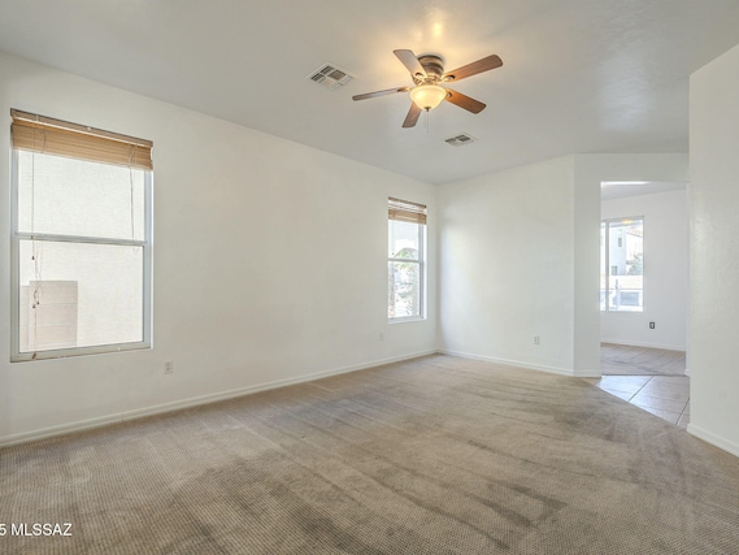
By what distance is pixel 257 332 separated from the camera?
419 cm

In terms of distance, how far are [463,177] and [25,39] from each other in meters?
5.23

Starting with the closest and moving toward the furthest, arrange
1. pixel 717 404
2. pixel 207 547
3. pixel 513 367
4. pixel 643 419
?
pixel 207 547, pixel 717 404, pixel 643 419, pixel 513 367

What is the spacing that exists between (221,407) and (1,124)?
2874mm

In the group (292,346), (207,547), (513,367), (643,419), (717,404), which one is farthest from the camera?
(513,367)

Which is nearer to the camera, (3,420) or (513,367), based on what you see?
(3,420)

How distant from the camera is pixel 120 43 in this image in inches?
107

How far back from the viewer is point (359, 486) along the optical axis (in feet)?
7.35

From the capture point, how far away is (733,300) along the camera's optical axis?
107 inches

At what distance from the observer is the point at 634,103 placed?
3.47 meters

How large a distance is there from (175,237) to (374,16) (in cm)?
260

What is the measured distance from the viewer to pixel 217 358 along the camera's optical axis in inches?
152

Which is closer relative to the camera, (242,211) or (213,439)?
(213,439)

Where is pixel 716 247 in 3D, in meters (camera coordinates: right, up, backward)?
(2.71, 0.23, -2.87)

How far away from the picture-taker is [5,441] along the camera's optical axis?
2.78 metres

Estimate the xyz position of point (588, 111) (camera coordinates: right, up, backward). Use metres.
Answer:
(2.16, 1.64, -3.63)

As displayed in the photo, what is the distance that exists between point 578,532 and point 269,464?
6.06ft

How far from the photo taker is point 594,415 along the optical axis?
3.46 meters

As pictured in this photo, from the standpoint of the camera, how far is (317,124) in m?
4.00

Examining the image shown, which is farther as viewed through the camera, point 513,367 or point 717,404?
point 513,367

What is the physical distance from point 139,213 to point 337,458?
9.19ft

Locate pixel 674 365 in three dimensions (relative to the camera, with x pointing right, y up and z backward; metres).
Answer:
(4.61, -1.33, -5.55)

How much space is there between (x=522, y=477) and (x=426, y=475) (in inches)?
23.7
